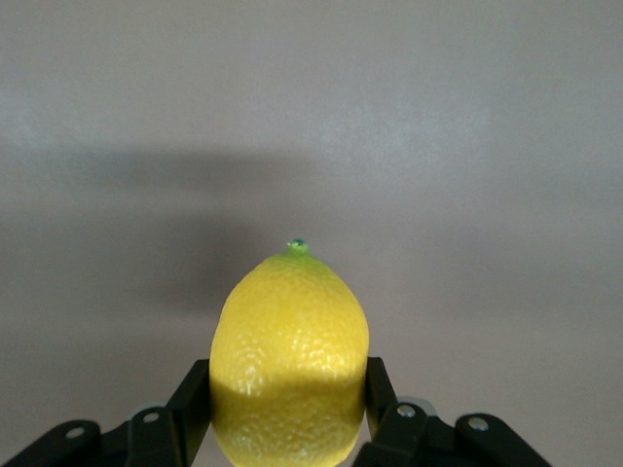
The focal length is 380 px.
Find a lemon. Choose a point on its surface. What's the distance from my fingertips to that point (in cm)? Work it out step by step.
Where the fingertips would meet: pixel (288, 372), depth ≈ 16.4 cm
Lemon: pixel (288, 357), depth ≈ 11.9 cm
Forward = object depth - fingertip depth = 11.9 - 16.4 = -4.5 cm
Right of the fingertips ≈ 0.3 cm
Down from the fingertips ≈ -2.1 cm
Straight-line distance = sqrt(forward^2 + right^2 + down^2) = sqrt((-4.5)^2 + 0.3^2 + (-2.1)^2) = 5.0 cm
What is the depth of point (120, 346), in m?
0.347
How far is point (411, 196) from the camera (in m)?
0.327
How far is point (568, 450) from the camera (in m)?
0.385
